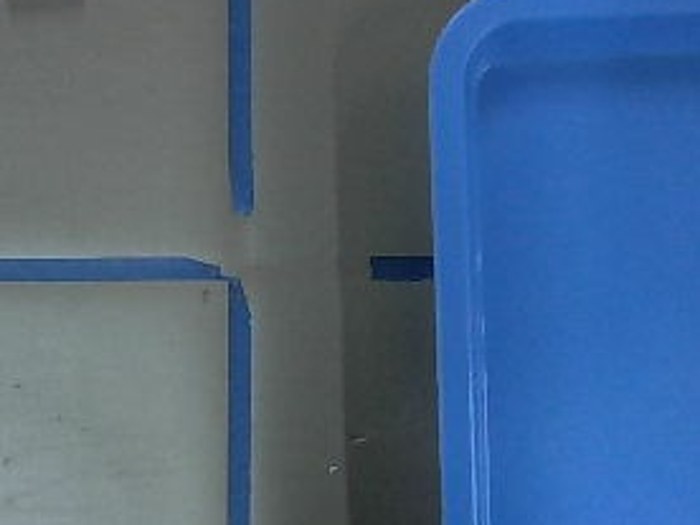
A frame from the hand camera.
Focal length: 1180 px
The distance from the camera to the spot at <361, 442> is 20 inches.
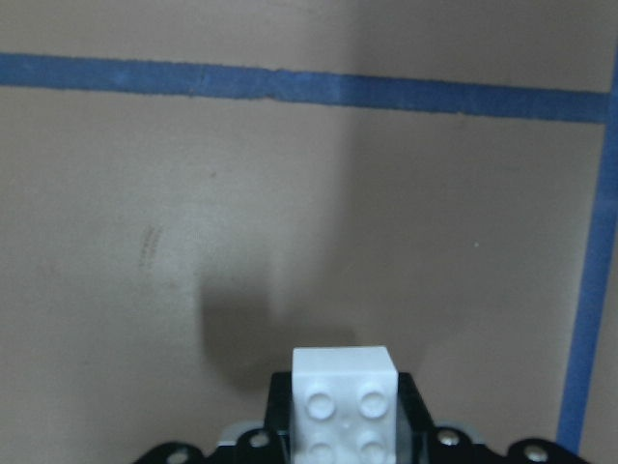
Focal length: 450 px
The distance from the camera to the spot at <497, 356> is 7 inches.
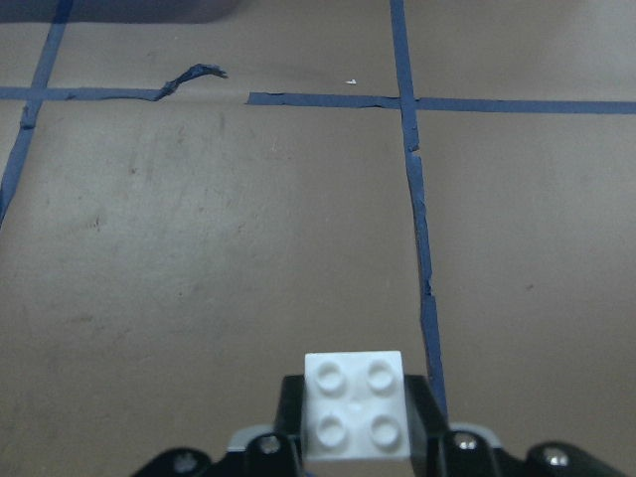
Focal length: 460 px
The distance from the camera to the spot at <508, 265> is 10 inches.
